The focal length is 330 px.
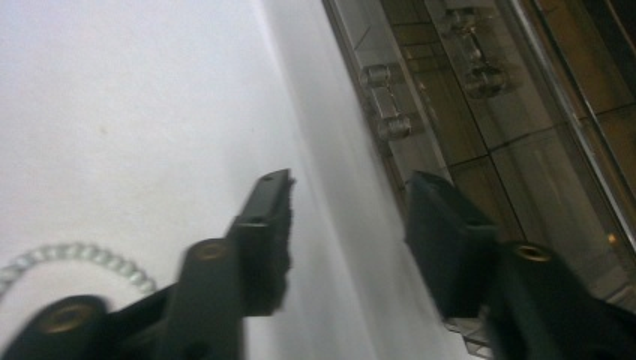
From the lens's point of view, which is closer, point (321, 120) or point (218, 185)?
point (218, 185)

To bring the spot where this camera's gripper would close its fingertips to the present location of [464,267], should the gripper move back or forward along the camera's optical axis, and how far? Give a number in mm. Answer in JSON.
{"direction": "back", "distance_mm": 41}

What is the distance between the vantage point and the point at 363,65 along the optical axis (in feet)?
0.629

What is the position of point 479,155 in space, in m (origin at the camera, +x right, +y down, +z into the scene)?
(0.067, -0.010, 0.134)

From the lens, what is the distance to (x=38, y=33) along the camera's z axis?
160 millimetres

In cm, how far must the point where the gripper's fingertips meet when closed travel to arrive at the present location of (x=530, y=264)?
5.9

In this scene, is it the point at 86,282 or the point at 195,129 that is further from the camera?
the point at 195,129

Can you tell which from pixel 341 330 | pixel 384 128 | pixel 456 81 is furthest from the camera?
pixel 384 128

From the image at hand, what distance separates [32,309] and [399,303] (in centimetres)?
16.8

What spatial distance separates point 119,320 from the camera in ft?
0.198

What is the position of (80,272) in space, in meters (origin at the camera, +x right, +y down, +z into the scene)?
(-0.102, 0.040, 0.139)

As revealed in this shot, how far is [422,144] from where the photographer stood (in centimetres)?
16.3

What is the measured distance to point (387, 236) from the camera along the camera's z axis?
18.6 cm

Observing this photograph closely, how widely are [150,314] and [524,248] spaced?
0.079 m

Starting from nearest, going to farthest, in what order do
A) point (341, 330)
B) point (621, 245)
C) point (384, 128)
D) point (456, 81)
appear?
point (621, 245) → point (456, 81) → point (341, 330) → point (384, 128)

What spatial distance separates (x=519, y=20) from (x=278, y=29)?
136mm

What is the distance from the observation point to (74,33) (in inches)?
6.49

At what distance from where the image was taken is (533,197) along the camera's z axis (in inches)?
4.63

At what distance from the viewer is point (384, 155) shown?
0.193 metres

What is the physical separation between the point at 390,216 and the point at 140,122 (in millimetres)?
143

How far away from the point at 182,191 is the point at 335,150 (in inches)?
3.37

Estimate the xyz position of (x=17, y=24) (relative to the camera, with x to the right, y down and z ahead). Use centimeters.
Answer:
(-14.6, -7.5, 15.8)

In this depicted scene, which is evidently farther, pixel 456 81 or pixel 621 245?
pixel 456 81

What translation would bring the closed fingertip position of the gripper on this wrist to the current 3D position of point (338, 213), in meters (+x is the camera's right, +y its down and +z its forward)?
(0.003, 0.012, 0.068)

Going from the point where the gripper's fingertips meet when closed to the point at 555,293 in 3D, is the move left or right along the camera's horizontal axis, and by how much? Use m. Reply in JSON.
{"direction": "right", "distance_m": 0.033}

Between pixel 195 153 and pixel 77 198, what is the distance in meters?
0.055

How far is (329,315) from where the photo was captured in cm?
16.5
